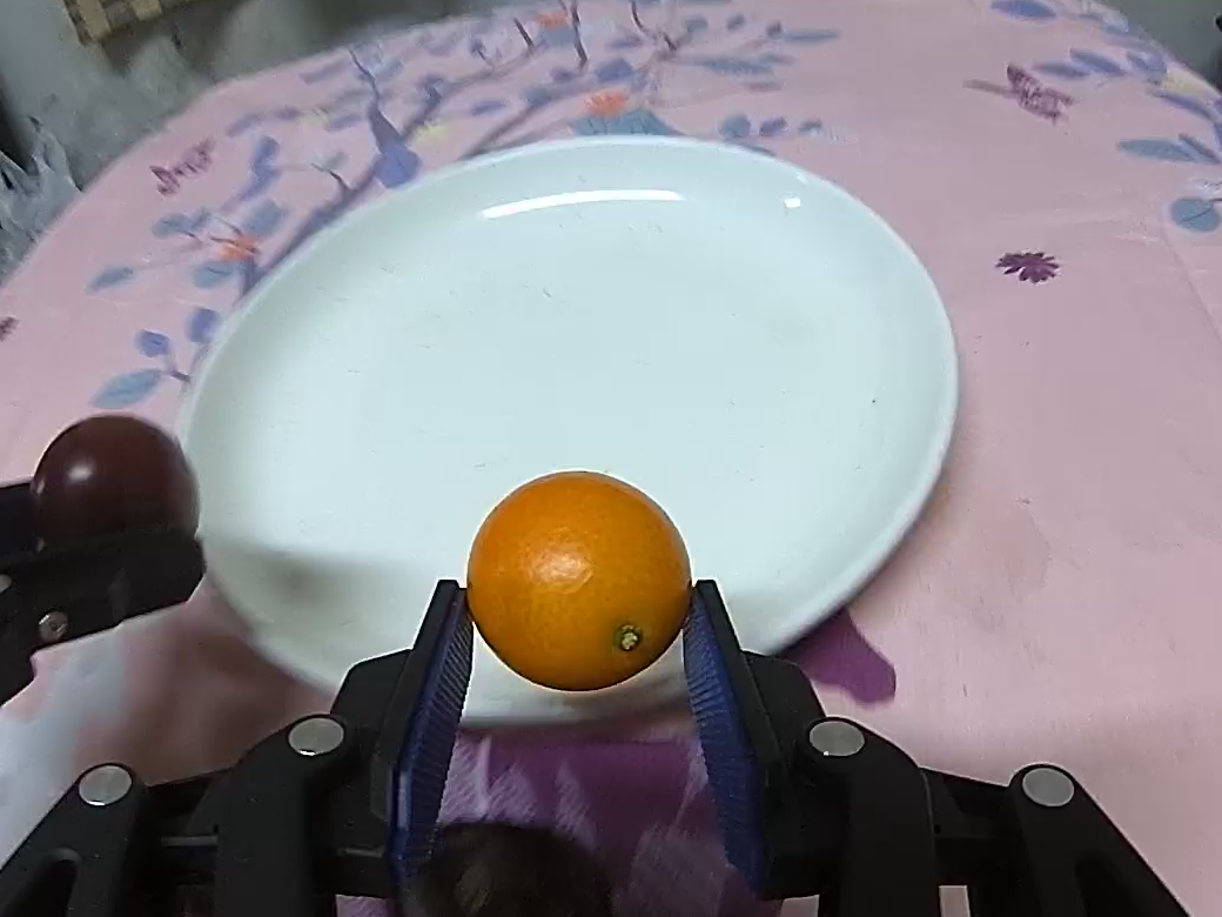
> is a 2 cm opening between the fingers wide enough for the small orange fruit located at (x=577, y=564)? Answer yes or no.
no
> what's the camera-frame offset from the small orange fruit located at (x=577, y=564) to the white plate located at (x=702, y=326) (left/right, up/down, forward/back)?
right: 4.4 cm, up: 5.4 cm and forward: 15.0 cm
